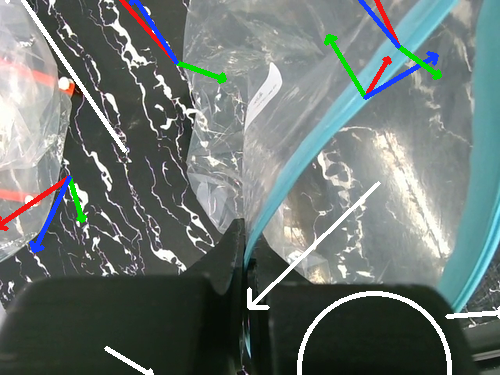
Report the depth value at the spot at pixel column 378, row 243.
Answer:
About 0.29 meters from the camera.
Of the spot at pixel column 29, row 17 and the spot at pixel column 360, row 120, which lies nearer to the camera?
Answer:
The spot at pixel column 360, row 120, it seems.
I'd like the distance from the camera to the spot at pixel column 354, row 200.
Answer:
About 0.29 meters from the camera.
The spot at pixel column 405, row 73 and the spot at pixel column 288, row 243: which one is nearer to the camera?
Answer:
The spot at pixel column 405, row 73 is closer to the camera.
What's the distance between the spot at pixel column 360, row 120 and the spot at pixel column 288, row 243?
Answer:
Around 0.14 meters.
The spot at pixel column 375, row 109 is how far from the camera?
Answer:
I'd estimate 0.27 meters.
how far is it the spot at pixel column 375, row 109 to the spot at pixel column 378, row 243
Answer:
Best guess: 0.12 meters.
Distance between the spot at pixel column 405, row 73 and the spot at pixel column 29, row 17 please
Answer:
Straight line: 0.43 meters.
